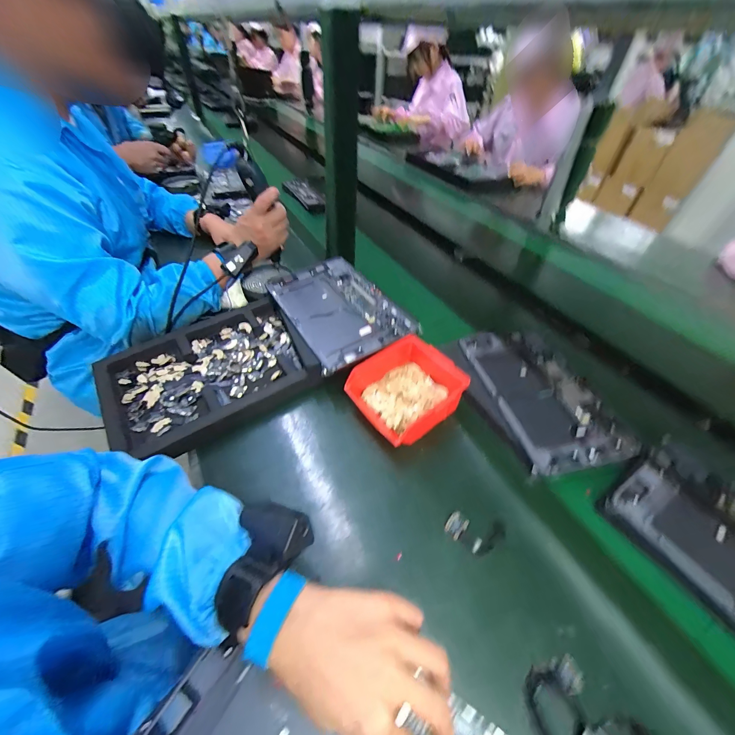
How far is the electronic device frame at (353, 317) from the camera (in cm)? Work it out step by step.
Opposite edges: (321, 373), (419, 325)
Real size ~ 19.4 cm
Size in pixels = sqrt((419 - 321)**2 + (373 - 325)**2) = 109 px
Focal length ~ 310 px
Depth = focal length * real size / size in pixels = 310 * 19.4 / 109 = 55.2 cm
